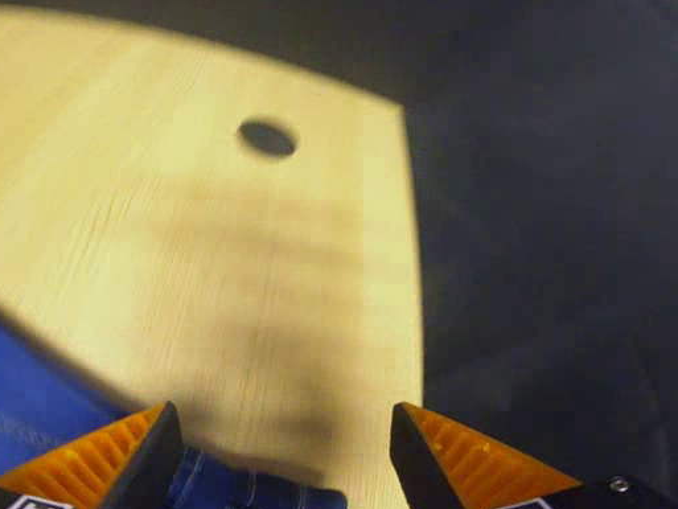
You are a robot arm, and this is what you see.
Query: Quick one: depth of the point at column 163, row 169, in cm?
Result: 28.6 centimeters
Query: which is nearer, the point at column 483, row 315 or the point at column 204, row 418
Result: the point at column 204, row 418
Query: How far is the point at column 483, row 315 located from the point at column 143, row 306, in cm?
Result: 28.4 centimeters
Query: How far away from the viewer does the point at column 163, row 331 sit, in cm?
Result: 22.3 centimeters
Query: How much distance separates the camera from the point at column 42, row 107, in cm?
Result: 27.1 centimeters
Query: If you stretched a string from the point at column 204, row 418 straight to the point at column 409, row 183, how long would it be, in cm?
Result: 31.1 centimeters
Query: What's the depth of the point at column 143, row 306 in this frame, in cm?
Result: 22.6 centimeters
Query: Please report the distance between the lens and the point at column 409, row 183. Use cm.
Result: 41.4 centimeters
